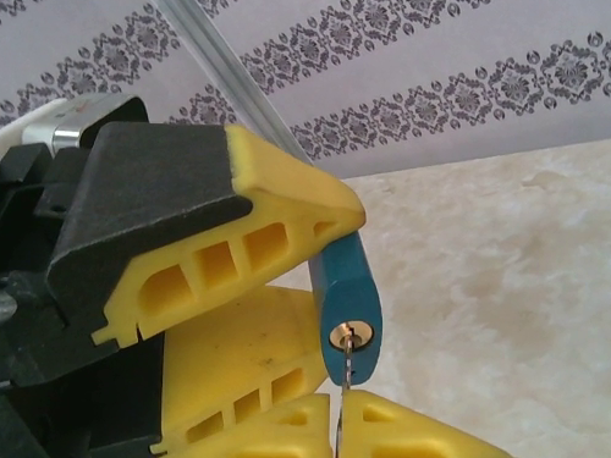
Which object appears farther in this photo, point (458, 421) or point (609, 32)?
point (609, 32)

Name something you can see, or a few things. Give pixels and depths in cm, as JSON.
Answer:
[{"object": "padlock", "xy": [348, 292], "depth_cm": 10.6}, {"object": "key", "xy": [348, 370], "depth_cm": 11.5}, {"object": "brass keyhole", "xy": [354, 330], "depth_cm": 11.2}]

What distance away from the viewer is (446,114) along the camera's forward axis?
60.3 centimetres

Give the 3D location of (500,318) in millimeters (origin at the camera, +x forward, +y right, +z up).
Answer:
(395, 164, -75)

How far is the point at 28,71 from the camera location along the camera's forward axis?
592mm

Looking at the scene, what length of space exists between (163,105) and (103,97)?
0.555 meters

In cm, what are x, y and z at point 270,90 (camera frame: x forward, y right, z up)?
(75.7, -5.4, 21.6)

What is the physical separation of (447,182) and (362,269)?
51.9 centimetres

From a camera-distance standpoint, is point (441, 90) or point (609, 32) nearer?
point (609, 32)

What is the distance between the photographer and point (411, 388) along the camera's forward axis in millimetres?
397

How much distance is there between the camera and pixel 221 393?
0.121 m

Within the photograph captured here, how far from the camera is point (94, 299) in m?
0.088

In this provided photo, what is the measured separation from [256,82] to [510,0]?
0.405m

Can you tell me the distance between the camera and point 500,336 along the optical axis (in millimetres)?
382

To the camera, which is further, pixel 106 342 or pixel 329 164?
pixel 329 164

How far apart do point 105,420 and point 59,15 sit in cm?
64.5

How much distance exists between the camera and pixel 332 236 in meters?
0.113

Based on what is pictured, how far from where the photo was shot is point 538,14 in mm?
459
